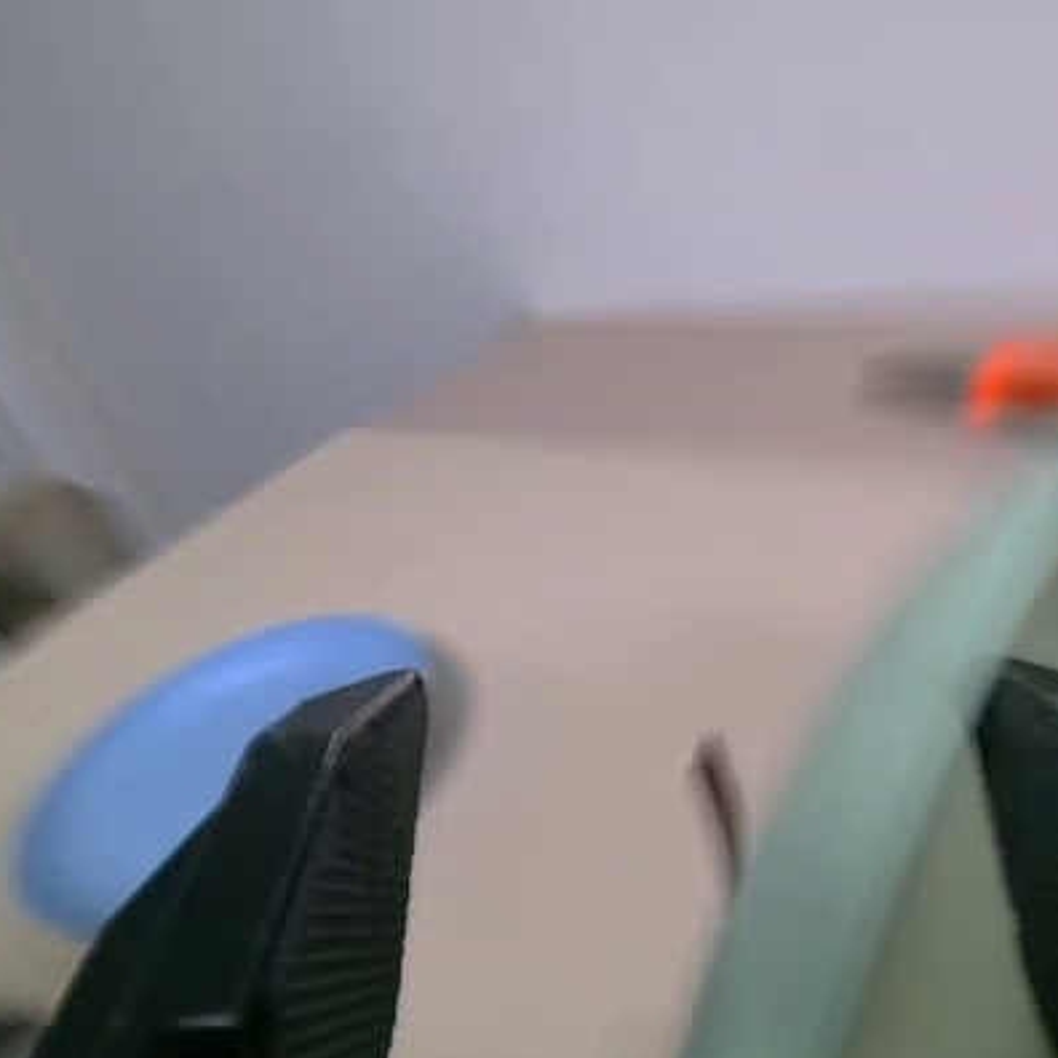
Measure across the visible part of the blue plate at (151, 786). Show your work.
Actual size ≈ 18.9 cm
Edge pixels: (17, 893), (365, 617)
Size in the image = √((365 - 17)² + (893 - 617)²) = 444 px
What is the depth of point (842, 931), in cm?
8.4
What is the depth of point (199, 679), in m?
0.526
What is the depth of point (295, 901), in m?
0.065
